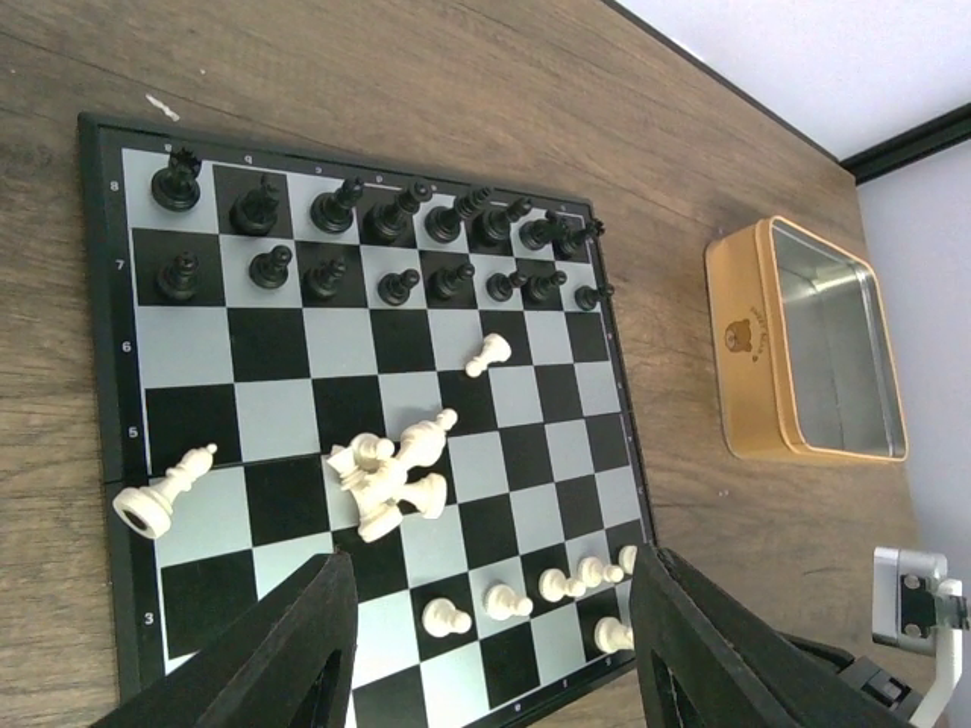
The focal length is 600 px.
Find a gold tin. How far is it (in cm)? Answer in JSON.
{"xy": [804, 360], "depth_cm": 56.3}
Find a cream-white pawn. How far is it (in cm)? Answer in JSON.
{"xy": [443, 618], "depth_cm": 25.7}
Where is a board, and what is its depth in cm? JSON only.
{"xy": [270, 375], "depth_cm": 24.6}
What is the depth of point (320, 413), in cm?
25.5
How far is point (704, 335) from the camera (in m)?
0.467
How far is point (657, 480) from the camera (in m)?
0.398
